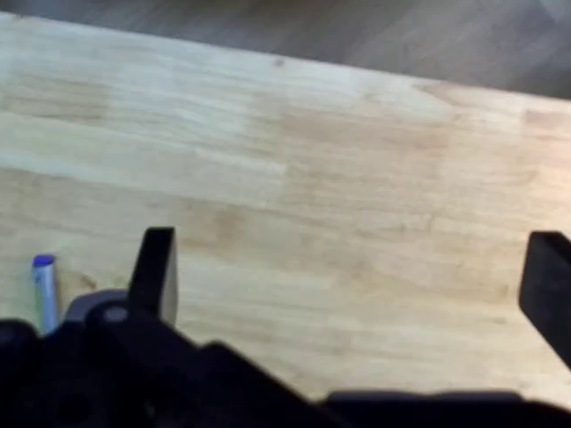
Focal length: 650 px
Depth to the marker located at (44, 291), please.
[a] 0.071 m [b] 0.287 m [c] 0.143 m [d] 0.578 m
d
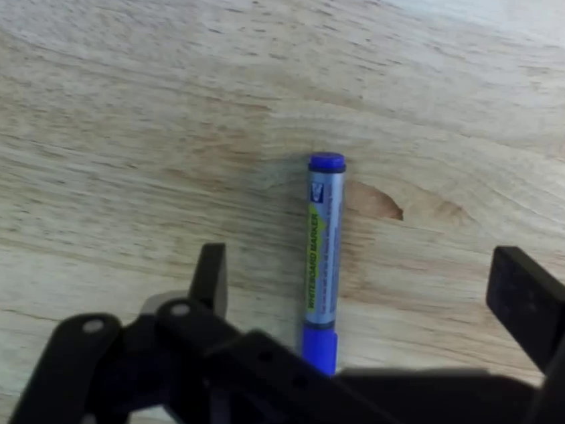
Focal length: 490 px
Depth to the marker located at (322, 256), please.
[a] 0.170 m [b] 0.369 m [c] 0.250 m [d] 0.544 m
c
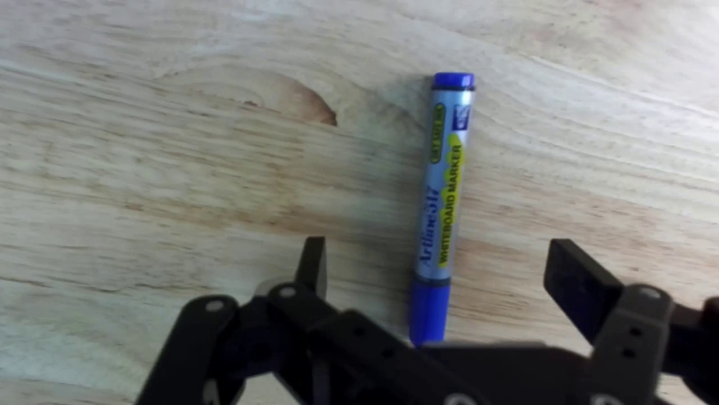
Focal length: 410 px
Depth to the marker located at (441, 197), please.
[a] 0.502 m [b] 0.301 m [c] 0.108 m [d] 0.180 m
d
